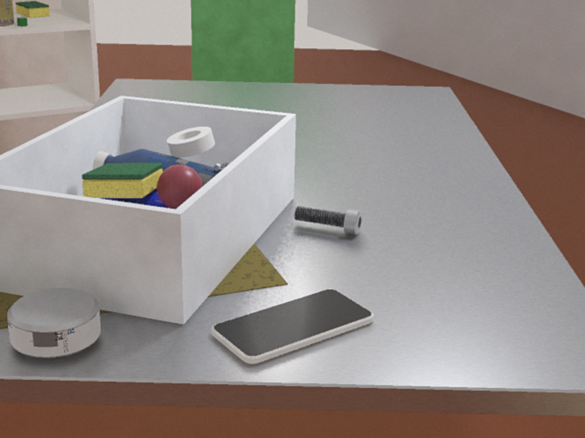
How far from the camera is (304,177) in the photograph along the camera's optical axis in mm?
1285

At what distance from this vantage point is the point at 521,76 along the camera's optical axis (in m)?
4.32

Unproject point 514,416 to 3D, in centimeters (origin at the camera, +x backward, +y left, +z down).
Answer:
(-180.7, -46.5, 41.5)

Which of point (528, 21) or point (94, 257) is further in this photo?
point (528, 21)

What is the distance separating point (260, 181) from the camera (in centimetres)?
104.5

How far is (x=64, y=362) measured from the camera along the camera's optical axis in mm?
797

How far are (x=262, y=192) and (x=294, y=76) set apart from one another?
3674 mm

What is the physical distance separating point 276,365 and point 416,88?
44.39 inches

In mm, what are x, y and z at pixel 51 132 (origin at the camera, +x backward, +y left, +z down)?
(-1053, 295, -106)

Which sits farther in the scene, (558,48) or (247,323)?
(558,48)

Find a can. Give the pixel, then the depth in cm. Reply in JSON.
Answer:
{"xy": [54, 323], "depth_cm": 79.1}

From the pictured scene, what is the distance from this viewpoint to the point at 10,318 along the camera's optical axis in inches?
31.59

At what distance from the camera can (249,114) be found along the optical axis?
1.17 m

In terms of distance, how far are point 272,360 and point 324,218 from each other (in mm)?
321

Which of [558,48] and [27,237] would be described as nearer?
[27,237]

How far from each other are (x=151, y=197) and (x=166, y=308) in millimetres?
184

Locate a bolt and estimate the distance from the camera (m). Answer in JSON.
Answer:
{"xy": [331, 218], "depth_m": 1.090}

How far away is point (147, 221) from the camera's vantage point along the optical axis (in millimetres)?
834

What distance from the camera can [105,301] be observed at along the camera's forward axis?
885 millimetres
